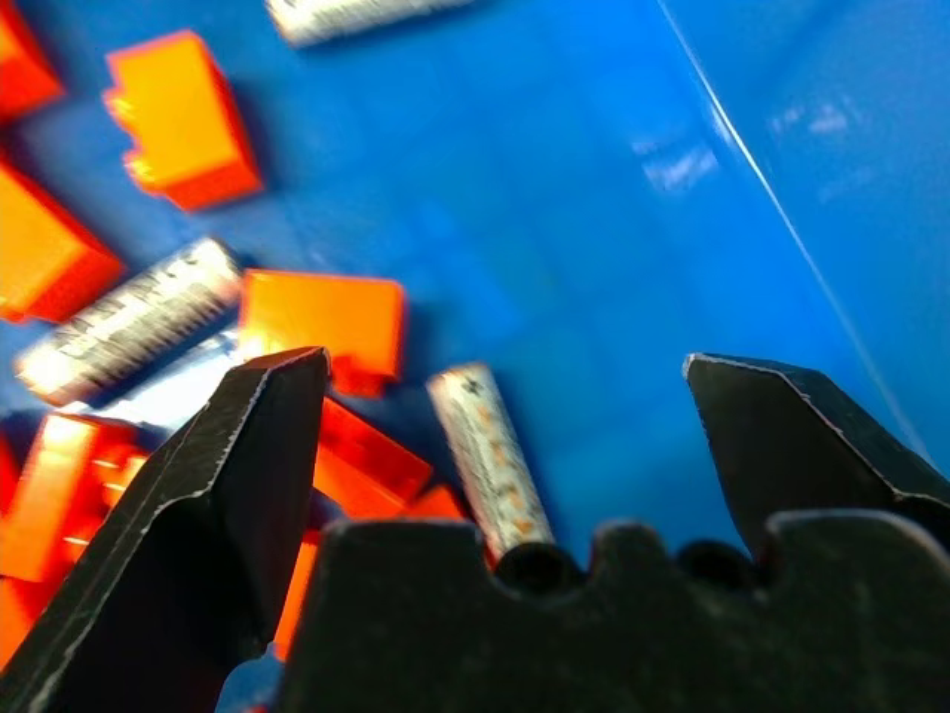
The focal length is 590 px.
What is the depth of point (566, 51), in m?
0.154
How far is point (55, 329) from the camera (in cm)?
12.8
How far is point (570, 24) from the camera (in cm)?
15.6
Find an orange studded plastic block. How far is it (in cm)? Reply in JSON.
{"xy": [348, 315], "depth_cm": 12.2}
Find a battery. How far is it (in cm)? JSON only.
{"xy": [463, 392], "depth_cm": 12.4}
